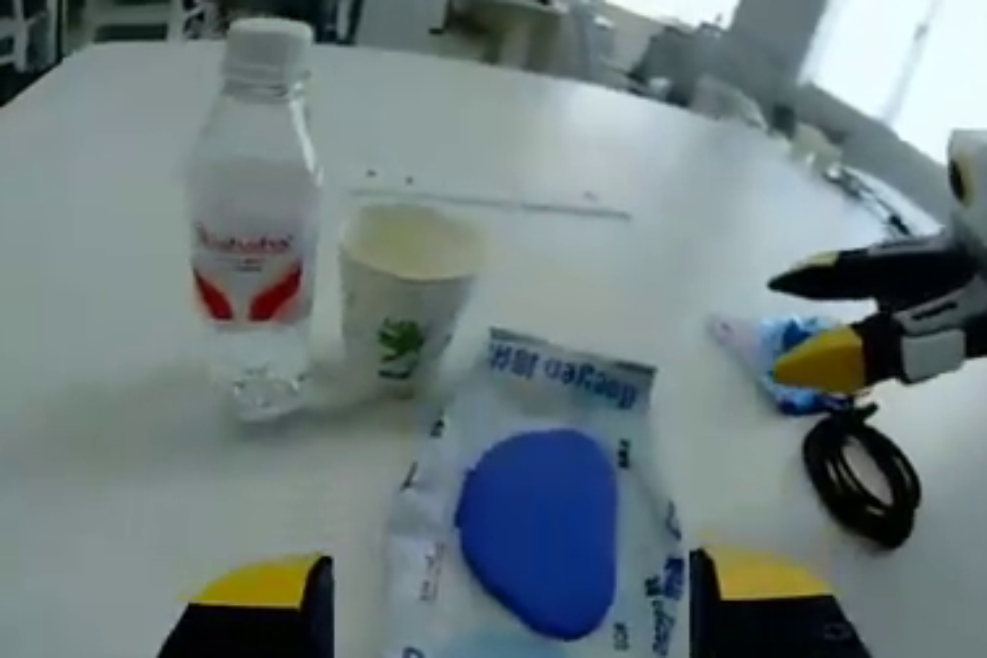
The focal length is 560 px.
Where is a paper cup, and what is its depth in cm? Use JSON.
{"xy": [413, 257], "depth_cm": 27.7}
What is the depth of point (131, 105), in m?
0.511
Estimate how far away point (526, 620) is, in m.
0.197
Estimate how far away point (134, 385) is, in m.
0.241
